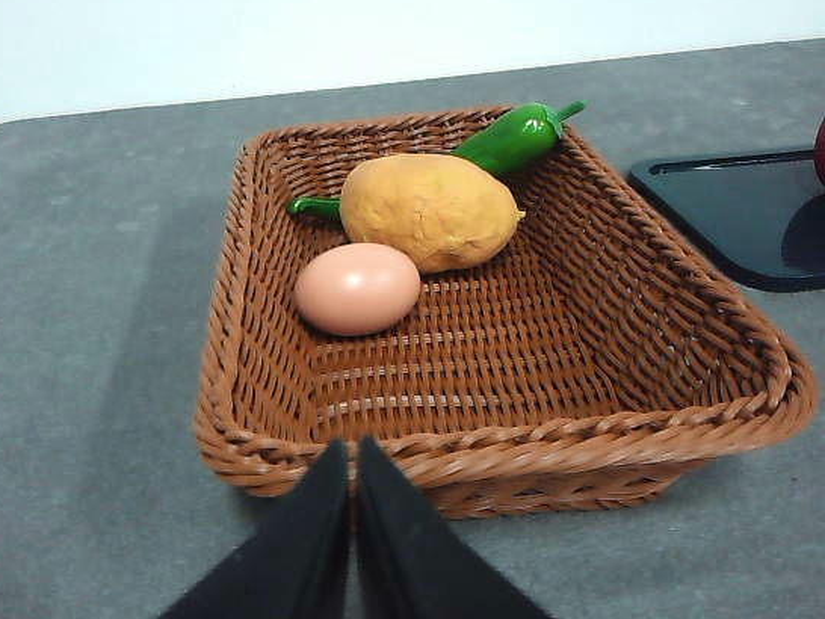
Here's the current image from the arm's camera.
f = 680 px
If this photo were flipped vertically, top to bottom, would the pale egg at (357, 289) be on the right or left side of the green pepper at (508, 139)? left
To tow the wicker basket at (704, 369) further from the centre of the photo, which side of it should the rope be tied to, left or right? right
